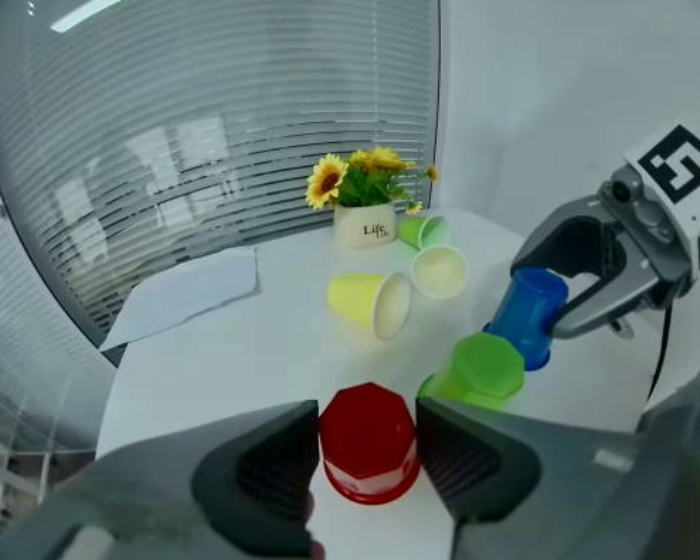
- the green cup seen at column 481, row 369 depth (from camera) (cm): 11
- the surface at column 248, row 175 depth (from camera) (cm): 41
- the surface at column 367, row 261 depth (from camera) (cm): 36
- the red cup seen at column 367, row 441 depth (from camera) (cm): 8
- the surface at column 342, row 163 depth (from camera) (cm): 30
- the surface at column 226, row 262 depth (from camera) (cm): 39
